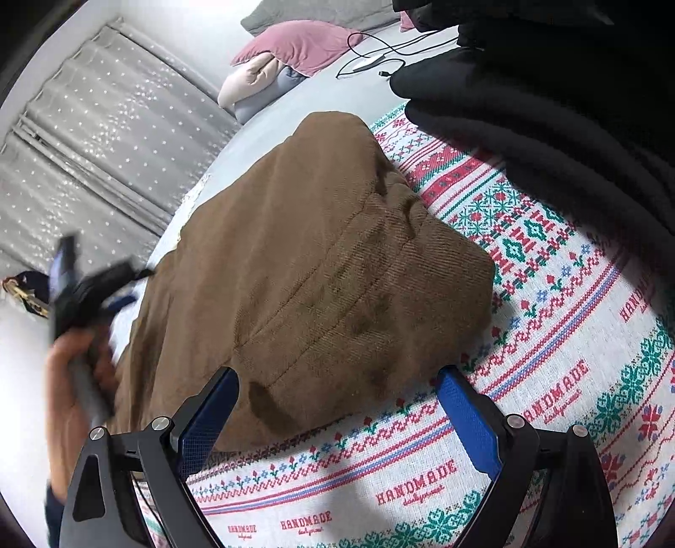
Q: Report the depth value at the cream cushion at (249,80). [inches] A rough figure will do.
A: The camera is 33 inches from the cream cushion at (249,80).
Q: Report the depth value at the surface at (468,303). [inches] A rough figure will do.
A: The camera is 4 inches from the surface at (468,303).
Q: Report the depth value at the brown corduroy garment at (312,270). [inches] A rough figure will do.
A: The camera is 4 inches from the brown corduroy garment at (312,270).
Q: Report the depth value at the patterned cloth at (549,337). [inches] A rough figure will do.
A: The camera is 3 inches from the patterned cloth at (549,337).
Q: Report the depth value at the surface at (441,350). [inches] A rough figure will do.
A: The camera is 4 inches from the surface at (441,350).
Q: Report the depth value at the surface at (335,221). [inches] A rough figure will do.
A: The camera is 4 inches from the surface at (335,221).
